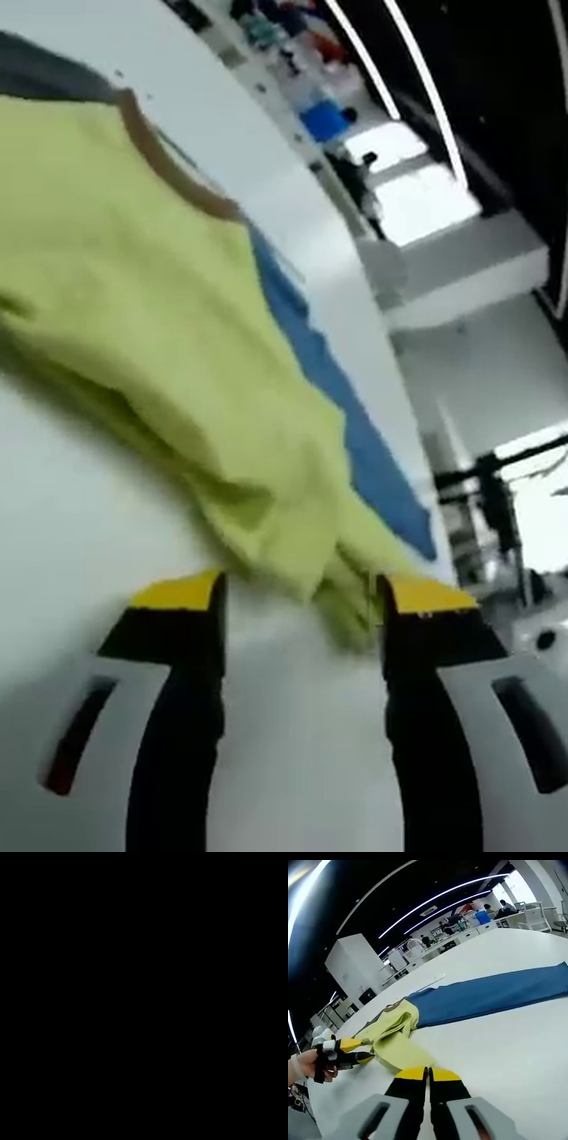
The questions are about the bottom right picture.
camera depth of the white pillar at (346, 968):
2.48 m.
the white table at (512, 1047) z distance from camera:
0.10 m.
estimated 3D distance, the white pillar at (346, 968) to the white table at (512, 1047):
3.28 m.
camera depth of pixel (359, 985):
2.65 m.
camera range to the garment at (407, 1029):
0.23 m.
pixel (413, 1041) z distance from camera:
0.21 m.
deeper object, pixel (360, 978) vs pixel (426, 987):
Pixel (360, 978).
measured depth of pixel (389, 1092):
0.06 m.
